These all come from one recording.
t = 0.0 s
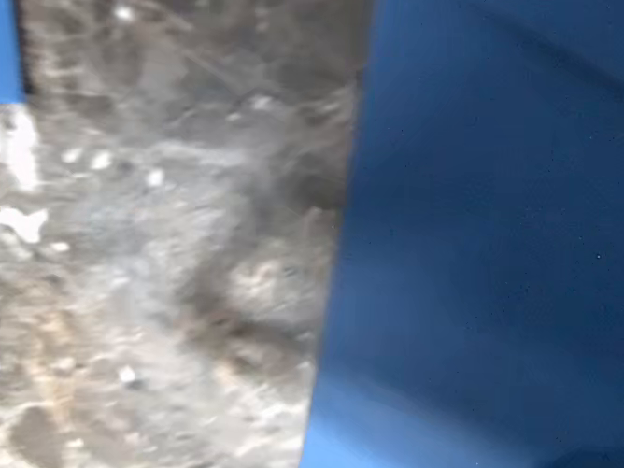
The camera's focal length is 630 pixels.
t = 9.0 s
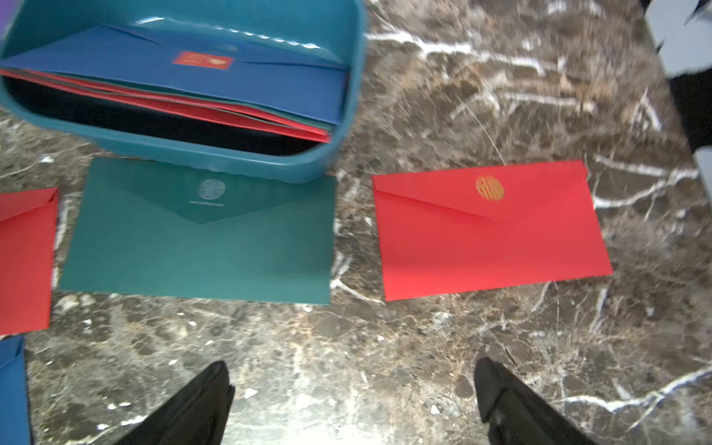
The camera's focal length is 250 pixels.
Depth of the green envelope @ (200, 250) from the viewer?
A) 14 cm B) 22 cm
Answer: B)
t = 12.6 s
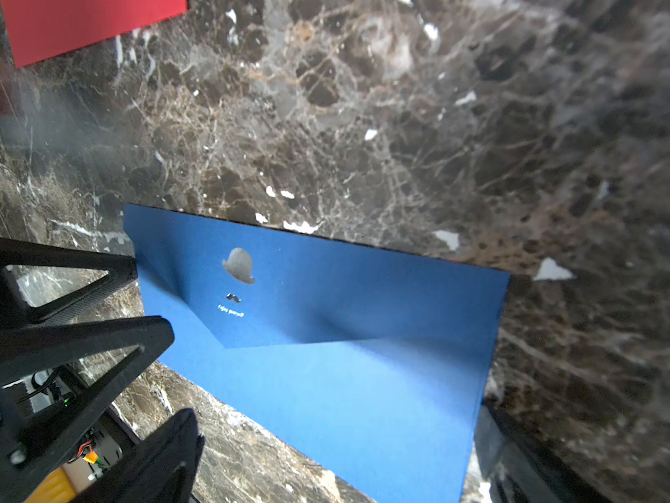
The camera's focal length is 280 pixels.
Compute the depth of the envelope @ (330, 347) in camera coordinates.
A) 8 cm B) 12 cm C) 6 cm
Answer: B)
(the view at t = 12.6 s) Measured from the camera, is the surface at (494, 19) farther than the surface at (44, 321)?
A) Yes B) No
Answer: B)
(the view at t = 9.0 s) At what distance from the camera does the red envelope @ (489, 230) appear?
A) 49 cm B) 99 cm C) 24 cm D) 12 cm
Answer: C)
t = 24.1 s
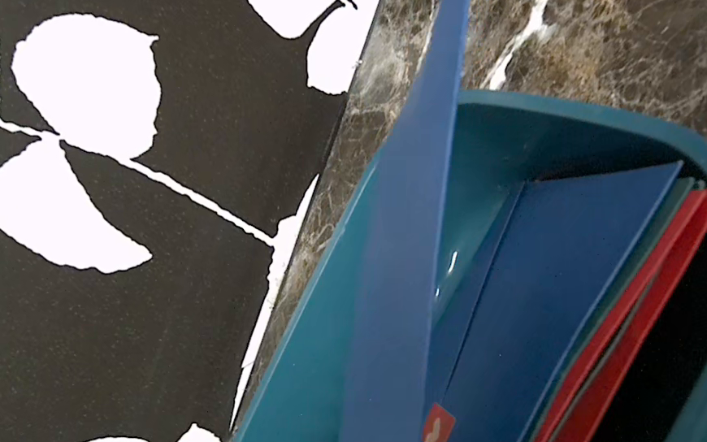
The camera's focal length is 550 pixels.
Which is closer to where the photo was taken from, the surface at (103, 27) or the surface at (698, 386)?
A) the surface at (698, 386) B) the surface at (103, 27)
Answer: A)
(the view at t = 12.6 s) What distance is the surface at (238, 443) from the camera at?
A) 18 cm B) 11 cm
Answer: A)
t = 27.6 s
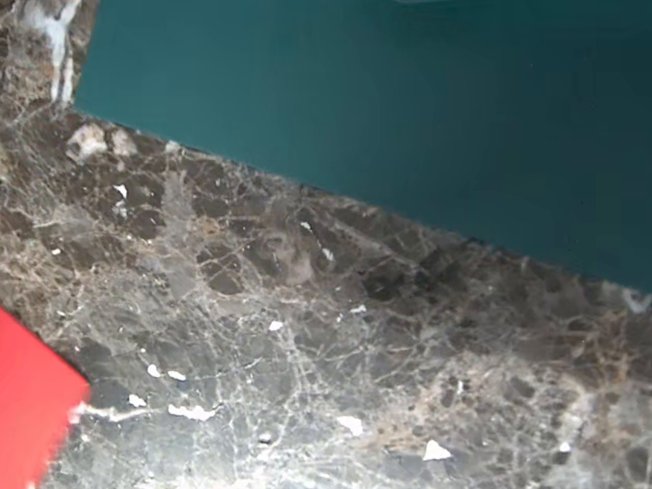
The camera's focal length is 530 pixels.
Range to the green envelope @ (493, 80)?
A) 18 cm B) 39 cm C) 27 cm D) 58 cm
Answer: A)
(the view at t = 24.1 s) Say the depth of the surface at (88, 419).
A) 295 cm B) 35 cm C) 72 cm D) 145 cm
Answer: B)
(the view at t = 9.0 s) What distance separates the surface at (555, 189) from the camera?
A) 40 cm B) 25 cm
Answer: B)
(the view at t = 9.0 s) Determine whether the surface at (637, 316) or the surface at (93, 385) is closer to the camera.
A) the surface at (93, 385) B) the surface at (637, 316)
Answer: A)
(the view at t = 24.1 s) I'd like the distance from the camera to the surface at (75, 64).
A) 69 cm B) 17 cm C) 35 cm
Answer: C)
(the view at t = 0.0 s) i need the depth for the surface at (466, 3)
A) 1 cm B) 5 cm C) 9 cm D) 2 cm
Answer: C)
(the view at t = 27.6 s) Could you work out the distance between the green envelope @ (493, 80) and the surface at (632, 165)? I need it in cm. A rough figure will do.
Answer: 5 cm.
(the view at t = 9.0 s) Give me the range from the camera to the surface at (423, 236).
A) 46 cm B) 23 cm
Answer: B)
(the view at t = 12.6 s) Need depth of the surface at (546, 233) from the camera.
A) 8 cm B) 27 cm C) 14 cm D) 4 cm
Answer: A)
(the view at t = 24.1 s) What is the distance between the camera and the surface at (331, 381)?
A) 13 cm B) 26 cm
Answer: B)
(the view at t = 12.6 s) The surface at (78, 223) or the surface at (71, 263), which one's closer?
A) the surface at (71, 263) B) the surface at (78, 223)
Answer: A)
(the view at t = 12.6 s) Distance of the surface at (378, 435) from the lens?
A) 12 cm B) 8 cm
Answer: A)
